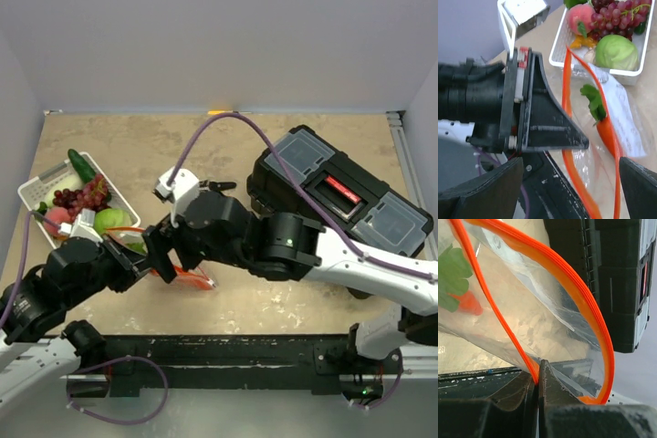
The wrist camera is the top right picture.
Query: How far must I translate sideways so my jaws align with the white slotted basket at pixel <625, 77> (inches)? Count right as positive.
Result: 4.8
Query: Does the purple grapes at pixel <618, 14> sit on the left-hand side of the gripper in this picture? True or false?
Result: False.
Query: what's the forward distance to the white slotted basket at pixel <625, 77> from the fingertips along the gripper's axis
(Unit: inches)
Result: 11.4
